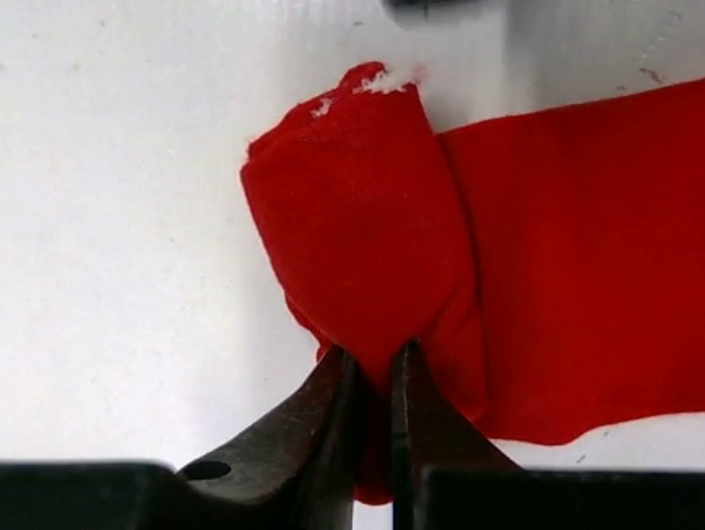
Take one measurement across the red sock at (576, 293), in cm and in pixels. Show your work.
Physical span ≈ 7.7 cm
Opposite edges: (574, 106), (579, 433)
Span in pixels = √((579 - 574)² + (433 - 106)²) = 327 px
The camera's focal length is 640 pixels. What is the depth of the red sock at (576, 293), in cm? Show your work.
Distance from the camera = focal length · physical span / span in pixels = 640 · 7.7 / 327 = 15.1 cm
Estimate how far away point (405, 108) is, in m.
0.125
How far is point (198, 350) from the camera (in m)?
0.177
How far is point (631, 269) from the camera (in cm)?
14.1
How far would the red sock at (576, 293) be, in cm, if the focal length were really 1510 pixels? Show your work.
Distance from the camera = focal length · physical span / span in pixels = 1510 · 7.7 / 327 = 35.6 cm
